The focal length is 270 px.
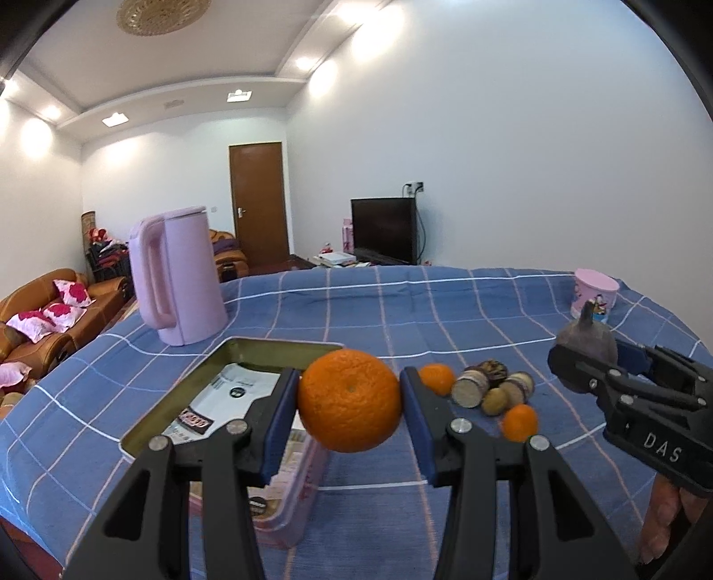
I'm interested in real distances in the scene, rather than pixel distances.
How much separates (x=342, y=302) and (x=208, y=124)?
14.590ft

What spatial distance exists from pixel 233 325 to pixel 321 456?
33.1cm

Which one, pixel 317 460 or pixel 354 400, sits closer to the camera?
pixel 354 400

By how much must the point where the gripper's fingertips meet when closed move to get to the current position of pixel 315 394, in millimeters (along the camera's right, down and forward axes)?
(-13, 0, -30)

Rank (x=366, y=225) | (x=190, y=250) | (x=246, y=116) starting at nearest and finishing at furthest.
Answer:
1. (x=190, y=250)
2. (x=366, y=225)
3. (x=246, y=116)

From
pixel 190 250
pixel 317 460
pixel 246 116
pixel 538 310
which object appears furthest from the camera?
pixel 246 116

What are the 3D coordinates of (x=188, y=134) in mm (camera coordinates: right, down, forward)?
(-2459, -2616, 3038)

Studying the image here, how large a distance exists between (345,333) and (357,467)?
231 millimetres

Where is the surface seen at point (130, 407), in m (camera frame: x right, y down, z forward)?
(-0.258, 0.121, 0.228)

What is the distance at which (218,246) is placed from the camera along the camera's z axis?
3202 mm

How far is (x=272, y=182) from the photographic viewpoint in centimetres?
396.3

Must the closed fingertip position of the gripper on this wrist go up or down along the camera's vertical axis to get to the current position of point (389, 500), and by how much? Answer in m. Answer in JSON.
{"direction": "down", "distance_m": 0.102}

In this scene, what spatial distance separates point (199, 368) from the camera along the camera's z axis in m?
0.249

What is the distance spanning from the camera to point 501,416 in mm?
216

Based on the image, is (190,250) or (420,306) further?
(420,306)

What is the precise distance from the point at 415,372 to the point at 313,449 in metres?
0.101

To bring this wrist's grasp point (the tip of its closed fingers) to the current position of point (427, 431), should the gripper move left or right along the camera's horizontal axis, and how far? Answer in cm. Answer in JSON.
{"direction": "right", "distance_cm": 2.4}

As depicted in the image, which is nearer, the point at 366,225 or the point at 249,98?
the point at 366,225

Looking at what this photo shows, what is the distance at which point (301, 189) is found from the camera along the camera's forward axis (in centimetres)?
360.6

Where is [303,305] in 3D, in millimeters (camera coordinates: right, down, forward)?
(-78, 1, 468)

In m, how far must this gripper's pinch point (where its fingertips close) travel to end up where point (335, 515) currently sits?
0.109

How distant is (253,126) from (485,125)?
382.8cm

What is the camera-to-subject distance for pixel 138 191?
2.910 meters

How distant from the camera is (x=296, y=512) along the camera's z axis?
122 mm

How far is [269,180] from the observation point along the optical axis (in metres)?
3.924

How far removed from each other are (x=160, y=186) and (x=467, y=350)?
4.445m

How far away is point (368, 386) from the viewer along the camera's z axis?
0.102 m
